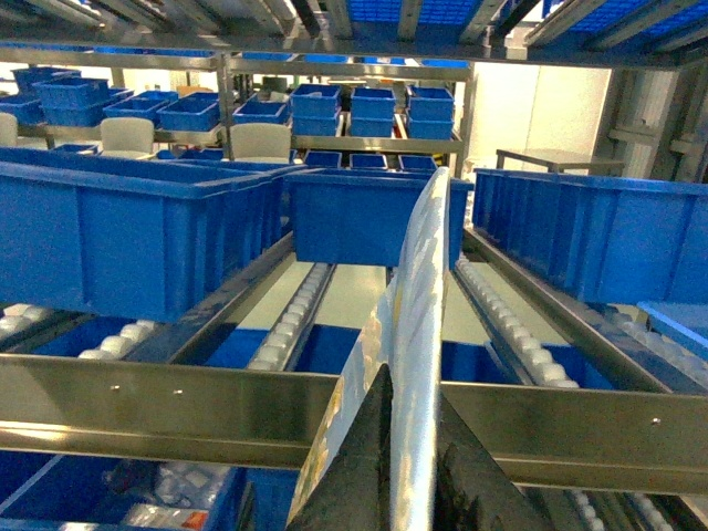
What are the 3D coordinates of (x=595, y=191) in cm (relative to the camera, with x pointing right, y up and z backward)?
(31.6, 11.3, -60.5)

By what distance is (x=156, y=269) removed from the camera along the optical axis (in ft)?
1.67

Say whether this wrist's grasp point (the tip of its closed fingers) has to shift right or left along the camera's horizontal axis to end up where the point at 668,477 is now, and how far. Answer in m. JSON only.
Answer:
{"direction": "right", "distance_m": 0.260}

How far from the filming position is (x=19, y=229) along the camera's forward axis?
499 millimetres

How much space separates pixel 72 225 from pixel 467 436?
54.8cm

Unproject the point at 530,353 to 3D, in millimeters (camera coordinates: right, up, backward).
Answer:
(202, -96, -541)

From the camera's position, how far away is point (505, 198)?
39.20 inches

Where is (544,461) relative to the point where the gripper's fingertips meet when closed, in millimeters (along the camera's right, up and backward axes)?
(150, -143, -290)

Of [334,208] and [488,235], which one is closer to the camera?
[334,208]

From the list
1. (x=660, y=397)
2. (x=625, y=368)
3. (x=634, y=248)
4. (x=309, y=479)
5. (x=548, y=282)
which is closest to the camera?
(x=309, y=479)

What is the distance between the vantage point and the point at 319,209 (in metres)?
0.83

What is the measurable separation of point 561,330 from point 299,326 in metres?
0.37

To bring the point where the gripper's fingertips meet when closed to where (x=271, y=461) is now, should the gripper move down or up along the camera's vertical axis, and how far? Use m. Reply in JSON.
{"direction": "down", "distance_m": 0.147}

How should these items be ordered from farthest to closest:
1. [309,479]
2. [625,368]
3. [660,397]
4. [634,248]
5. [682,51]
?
[682,51]
[634,248]
[625,368]
[660,397]
[309,479]

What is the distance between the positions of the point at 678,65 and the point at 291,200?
3.256 ft

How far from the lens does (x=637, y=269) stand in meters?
0.59

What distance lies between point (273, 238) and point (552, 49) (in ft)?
2.67

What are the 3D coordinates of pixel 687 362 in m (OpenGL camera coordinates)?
(0.386, -0.105, -0.528)

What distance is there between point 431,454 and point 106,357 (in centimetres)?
47.5

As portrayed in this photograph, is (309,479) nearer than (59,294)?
Yes

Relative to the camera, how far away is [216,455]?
0.40 meters

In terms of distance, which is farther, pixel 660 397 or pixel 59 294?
pixel 59 294

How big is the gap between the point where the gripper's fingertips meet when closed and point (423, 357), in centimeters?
1.7

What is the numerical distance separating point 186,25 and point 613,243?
1066 millimetres

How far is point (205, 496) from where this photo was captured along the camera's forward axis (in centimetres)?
92.8

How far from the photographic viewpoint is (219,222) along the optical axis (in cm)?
56.7

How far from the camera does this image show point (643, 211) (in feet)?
1.87
